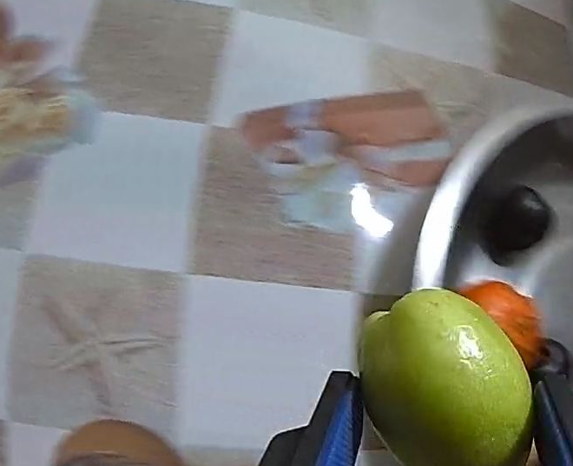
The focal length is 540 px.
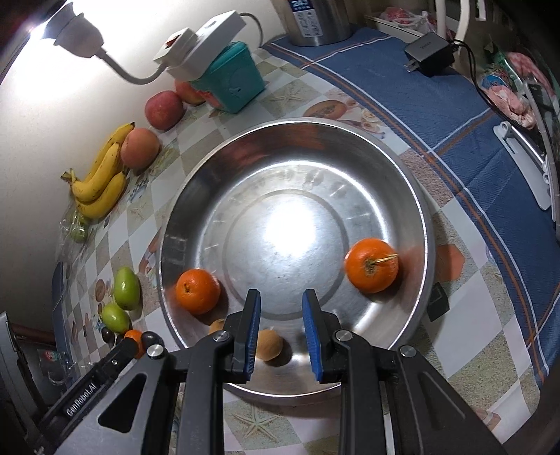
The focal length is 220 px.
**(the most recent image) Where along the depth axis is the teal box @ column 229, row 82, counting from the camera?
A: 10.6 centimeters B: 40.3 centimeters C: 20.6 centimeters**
C: 20.6 centimeters

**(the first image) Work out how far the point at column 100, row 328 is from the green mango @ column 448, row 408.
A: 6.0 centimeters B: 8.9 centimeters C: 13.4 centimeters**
C: 13.4 centimeters

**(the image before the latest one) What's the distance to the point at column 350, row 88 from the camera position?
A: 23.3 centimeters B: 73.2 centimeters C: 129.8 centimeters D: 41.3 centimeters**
A: 23.3 centimeters

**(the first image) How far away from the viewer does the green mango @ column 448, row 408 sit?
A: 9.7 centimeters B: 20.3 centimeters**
A: 9.7 centimeters

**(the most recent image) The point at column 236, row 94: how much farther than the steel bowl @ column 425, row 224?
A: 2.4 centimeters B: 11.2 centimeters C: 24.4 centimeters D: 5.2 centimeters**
B: 11.2 centimeters

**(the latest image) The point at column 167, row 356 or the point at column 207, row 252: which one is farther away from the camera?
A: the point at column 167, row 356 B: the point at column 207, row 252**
B: the point at column 207, row 252

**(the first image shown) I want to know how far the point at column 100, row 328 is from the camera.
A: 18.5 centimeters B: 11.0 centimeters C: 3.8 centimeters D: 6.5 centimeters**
A: 18.5 centimeters

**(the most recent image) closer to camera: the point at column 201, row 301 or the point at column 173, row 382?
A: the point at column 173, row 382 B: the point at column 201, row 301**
A: the point at column 173, row 382

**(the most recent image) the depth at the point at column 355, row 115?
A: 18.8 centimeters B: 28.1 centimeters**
A: 18.8 centimeters

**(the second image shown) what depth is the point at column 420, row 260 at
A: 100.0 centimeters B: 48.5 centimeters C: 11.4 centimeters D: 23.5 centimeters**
C: 11.4 centimeters

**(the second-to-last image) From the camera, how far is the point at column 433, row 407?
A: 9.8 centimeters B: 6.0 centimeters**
A: 9.8 centimeters

